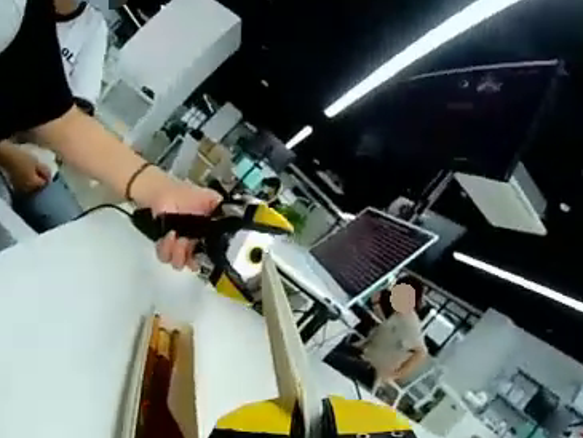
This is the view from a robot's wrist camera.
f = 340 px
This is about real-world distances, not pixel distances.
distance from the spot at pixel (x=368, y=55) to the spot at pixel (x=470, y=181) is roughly 5.7 feet
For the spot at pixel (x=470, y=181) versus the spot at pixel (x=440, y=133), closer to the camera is the spot at pixel (x=440, y=133).
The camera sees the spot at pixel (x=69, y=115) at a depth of 1.4 feet.
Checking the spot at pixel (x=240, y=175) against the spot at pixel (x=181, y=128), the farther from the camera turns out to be the spot at pixel (x=181, y=128).
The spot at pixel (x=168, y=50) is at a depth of 13.2 feet.
